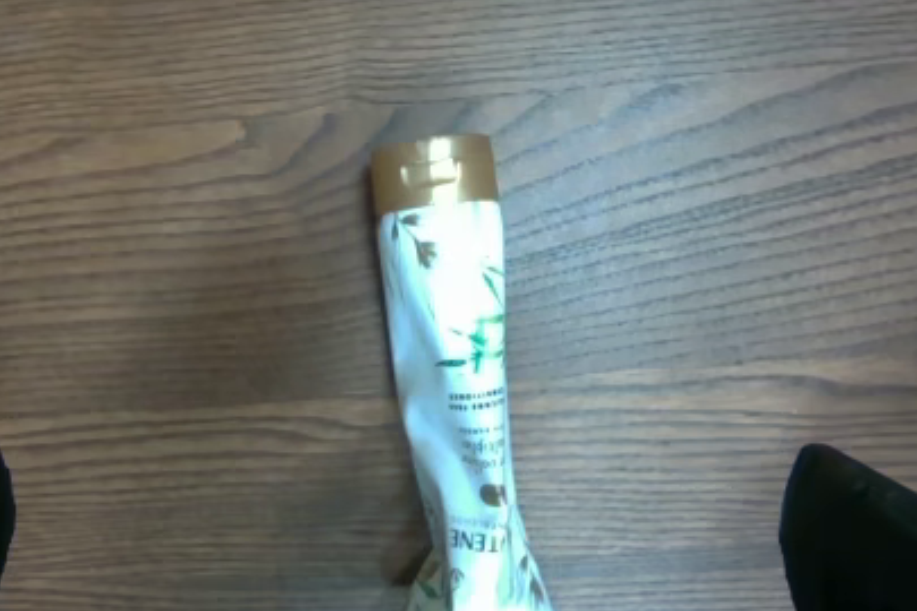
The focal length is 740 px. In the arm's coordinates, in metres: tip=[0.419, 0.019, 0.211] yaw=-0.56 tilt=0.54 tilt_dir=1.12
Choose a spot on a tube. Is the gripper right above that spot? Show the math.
Tube: pixel (478, 589)
Going straight down, the gripper lands at: (411, 359)
Offset right in the picture ≈ 0.024 m
Offset up in the picture ≈ -0.077 m
Picture right, in the arm's axes = (cos(yaw), sin(yaw)) = (cos(-0.56), sin(-0.56)) = (0.847, -0.531)
Picture up, in the arm's axes = (-sin(yaw), cos(yaw)) = (0.531, 0.847)
Move = offset right * picture right + offset up * picture up = 0.024 * (0.847, -0.531) + (-0.077) * (0.531, 0.847) = (-0.021, -0.078) m
Target = tip + move = (0.419, 0.019) + (-0.021, -0.078) = (0.398, -0.059) m
Distance to move = sqrt((-0.021)^2 + (-0.078)^2) = 0.081 m
Lined up (within 0.02 m)? 0.081 >= 0.02, so no
